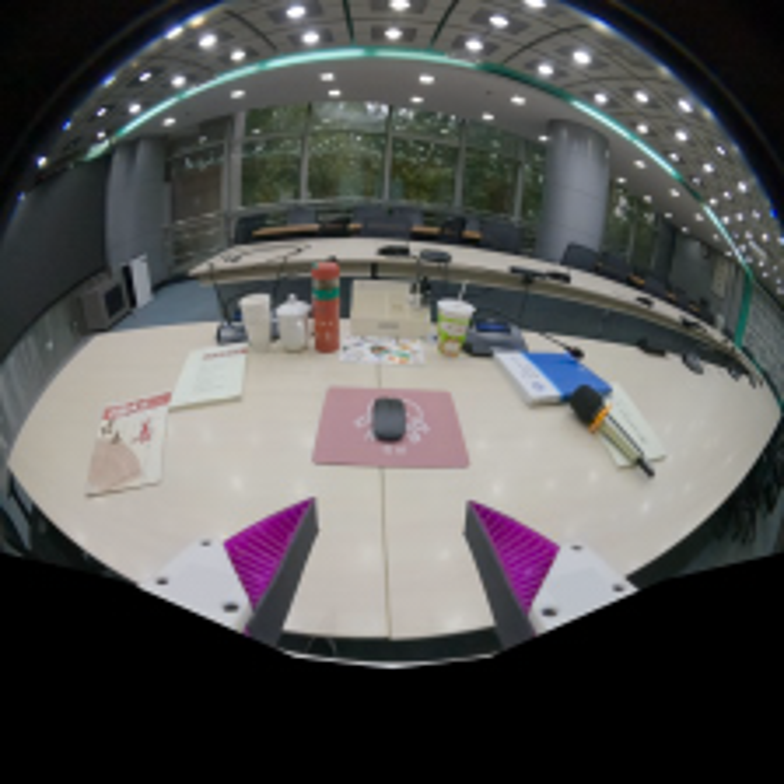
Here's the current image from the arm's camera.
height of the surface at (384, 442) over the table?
0 centimetres

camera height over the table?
38 centimetres

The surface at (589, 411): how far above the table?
4 centimetres

